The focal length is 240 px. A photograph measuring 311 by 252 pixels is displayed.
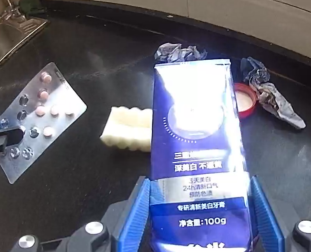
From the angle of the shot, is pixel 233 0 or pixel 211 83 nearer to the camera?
pixel 211 83

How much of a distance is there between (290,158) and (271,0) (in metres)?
0.207

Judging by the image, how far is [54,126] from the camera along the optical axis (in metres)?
0.204

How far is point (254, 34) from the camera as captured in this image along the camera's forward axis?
31.7cm

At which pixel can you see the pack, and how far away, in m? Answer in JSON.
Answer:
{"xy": [43, 120], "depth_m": 0.206}

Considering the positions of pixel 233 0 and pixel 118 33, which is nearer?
pixel 233 0

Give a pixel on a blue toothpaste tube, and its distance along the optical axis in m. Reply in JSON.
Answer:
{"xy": [197, 149], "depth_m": 0.121}

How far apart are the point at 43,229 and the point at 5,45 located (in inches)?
21.96

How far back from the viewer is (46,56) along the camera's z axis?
1.569 feet

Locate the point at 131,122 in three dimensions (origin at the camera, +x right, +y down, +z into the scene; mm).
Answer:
(-28, -4, 283)

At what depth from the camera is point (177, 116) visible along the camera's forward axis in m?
0.135

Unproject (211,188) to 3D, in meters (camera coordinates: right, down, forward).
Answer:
(0.026, 0.029, 0.108)

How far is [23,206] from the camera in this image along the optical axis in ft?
0.924

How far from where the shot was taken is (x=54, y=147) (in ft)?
1.068

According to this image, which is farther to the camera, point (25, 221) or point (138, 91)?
point (138, 91)

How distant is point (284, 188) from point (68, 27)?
1.870 feet

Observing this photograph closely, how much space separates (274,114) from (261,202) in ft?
0.693

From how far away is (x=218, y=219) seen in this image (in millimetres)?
100

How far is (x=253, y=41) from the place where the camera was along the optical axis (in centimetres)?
31.4
